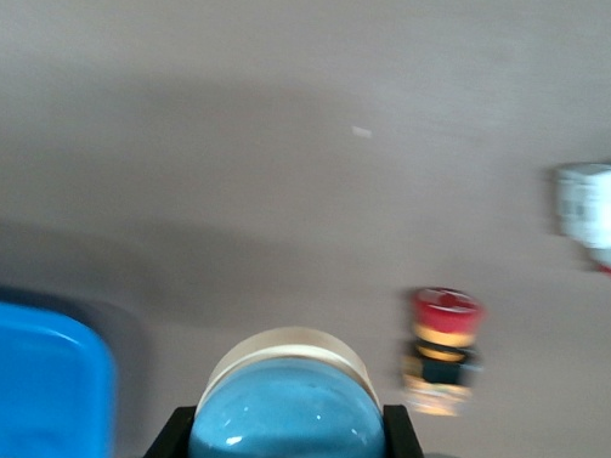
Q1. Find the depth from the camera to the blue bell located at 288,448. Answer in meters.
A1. 0.117 meters

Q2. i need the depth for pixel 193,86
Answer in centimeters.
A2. 28.1 centimeters

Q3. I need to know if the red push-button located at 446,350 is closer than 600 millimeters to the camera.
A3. yep

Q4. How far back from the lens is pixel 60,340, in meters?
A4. 0.323 meters

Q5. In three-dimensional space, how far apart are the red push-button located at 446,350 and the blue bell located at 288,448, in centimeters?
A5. 19.3 centimeters

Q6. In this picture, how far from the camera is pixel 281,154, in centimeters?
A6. 28.8 centimeters

